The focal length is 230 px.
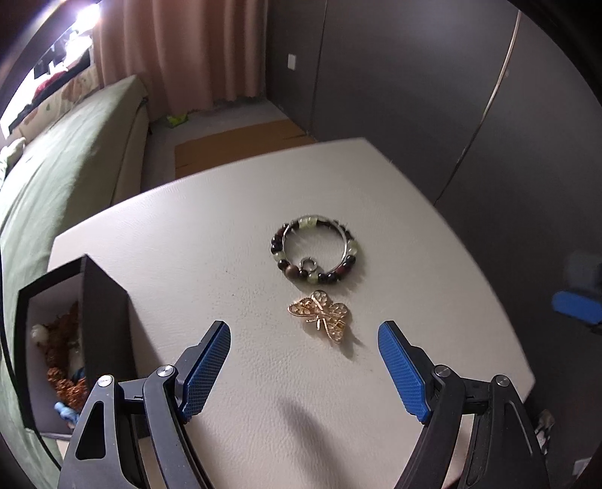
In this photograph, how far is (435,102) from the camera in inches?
15.61

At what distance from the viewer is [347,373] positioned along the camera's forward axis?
13.0cm

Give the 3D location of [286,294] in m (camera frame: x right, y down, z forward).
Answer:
(-0.011, 0.022, 0.156)

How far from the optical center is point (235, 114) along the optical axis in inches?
44.90

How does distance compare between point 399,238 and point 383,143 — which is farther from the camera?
point 383,143

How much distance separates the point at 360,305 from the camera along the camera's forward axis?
6.08 inches

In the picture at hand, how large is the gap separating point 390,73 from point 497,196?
439 mm

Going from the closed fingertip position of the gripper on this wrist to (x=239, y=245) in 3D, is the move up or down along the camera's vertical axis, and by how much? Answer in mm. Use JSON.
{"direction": "up", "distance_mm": 47}

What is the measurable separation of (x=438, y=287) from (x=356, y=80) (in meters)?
0.76

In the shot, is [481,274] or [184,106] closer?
[481,274]

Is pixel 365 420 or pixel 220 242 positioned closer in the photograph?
pixel 365 420

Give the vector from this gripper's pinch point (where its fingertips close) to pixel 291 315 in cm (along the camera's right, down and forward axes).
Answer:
(-0.7, 0.0, 1.8)

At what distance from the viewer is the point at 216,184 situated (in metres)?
0.21

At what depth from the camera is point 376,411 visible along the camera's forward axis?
11.7 centimetres

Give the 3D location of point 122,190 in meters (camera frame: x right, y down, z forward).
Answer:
(-0.494, -0.196, 0.471)

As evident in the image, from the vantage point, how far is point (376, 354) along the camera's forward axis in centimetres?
13.7

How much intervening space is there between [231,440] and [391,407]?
10.0cm

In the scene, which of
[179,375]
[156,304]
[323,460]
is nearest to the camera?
[179,375]

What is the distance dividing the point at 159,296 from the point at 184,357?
3.59 inches

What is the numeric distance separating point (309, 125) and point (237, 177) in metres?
0.96

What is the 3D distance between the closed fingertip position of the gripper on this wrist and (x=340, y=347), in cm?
3.2

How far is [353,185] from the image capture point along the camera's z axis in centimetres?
21.6

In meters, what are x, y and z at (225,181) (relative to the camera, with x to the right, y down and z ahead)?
(-0.076, -0.078, 0.208)

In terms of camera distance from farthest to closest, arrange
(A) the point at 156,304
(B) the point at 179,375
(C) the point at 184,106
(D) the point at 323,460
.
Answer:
(C) the point at 184,106
(A) the point at 156,304
(D) the point at 323,460
(B) the point at 179,375

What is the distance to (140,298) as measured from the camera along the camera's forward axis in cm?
14.3

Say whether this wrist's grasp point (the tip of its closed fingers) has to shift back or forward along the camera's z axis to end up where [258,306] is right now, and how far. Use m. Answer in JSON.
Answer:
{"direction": "forward", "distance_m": 0.019}
